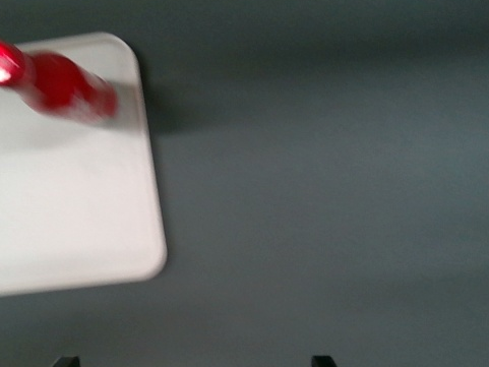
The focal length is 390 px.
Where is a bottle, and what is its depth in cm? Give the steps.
Pixel: (50, 81)
Opposite edges: (31, 105), (57, 54)
Size in pixels = √((57 − 31)² + (105 − 54)²) = 57 px
Real size ≈ 4.4 cm
Depth = focal length × real size / size in pixels = 390 × 4.4 / 57 = 30.1 cm
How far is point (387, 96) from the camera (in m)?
0.416
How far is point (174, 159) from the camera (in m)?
0.434
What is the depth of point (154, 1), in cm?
40.5
